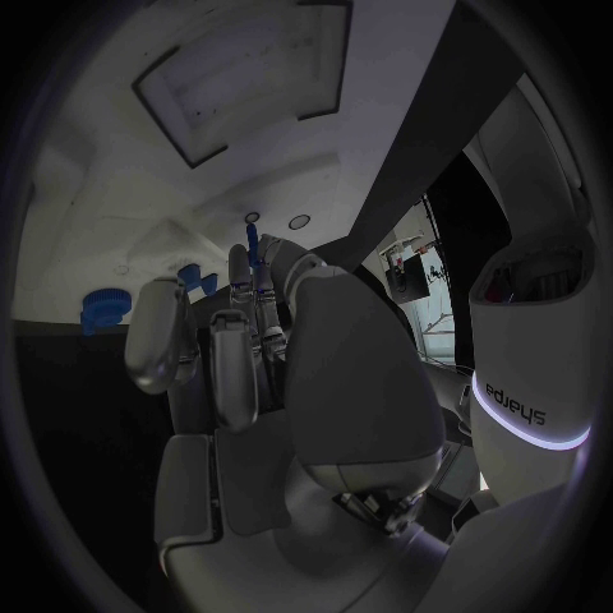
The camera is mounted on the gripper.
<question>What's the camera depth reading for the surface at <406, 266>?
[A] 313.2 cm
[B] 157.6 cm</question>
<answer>[B] 157.6 cm</answer>
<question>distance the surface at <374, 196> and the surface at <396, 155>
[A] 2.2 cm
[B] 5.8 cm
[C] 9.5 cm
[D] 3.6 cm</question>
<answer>[B] 5.8 cm</answer>
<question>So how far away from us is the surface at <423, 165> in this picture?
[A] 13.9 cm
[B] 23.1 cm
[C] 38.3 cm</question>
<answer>[A] 13.9 cm</answer>
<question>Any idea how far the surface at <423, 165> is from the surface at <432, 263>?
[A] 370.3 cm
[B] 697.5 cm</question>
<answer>[A] 370.3 cm</answer>
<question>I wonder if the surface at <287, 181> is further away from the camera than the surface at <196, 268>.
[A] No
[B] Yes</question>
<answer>[A] No</answer>
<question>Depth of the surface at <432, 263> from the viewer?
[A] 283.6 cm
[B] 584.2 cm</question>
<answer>[A] 283.6 cm</answer>
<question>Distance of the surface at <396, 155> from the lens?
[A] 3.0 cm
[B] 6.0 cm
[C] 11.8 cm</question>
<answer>[C] 11.8 cm</answer>
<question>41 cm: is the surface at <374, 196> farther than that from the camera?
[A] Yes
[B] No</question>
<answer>[B] No</answer>
